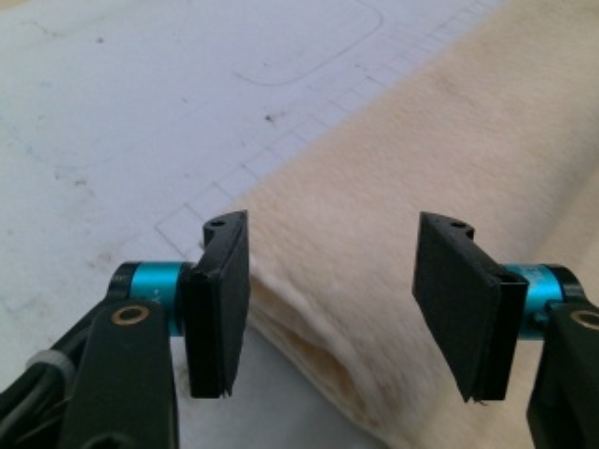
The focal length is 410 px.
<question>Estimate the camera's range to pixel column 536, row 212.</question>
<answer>About 18.6 centimeters</answer>
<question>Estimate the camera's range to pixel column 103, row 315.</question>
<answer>About 6.7 centimeters</answer>
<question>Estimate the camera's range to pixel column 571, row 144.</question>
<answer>About 20.9 centimeters</answer>
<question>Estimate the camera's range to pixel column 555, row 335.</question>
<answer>About 6.6 centimeters</answer>
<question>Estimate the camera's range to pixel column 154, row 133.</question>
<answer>About 24.2 centimeters</answer>
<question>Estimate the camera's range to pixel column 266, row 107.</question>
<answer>About 25.9 centimeters</answer>
